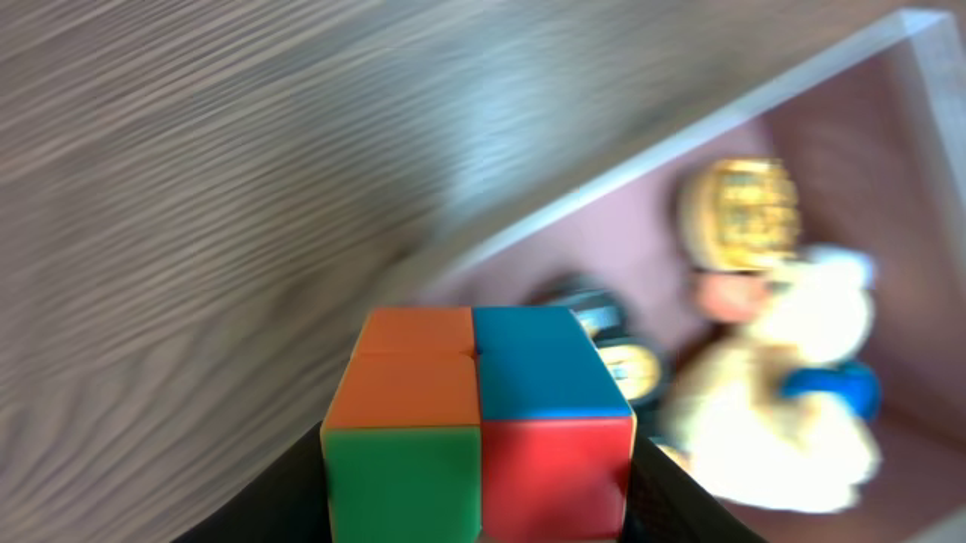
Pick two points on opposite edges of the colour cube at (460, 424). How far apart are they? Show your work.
Real span ≈ 4.9 cm
Edge pixels: (323, 426), (634, 423)
Span in the image = √((634 − 323)² + (426 − 423)²) = 311 px
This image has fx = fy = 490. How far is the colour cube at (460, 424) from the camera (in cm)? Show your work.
Distance from the camera = focal length × real span ÷ span in the image = 490 × 4.9 ÷ 311 = 7.7 cm
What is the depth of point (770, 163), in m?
0.213
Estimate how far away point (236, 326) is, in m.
0.230
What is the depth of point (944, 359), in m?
0.202
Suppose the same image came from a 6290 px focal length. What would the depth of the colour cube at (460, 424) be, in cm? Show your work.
Distance from the camera = focal length × real span ÷ span in the image = 6290 × 4.9 ÷ 311 = 99.1 cm
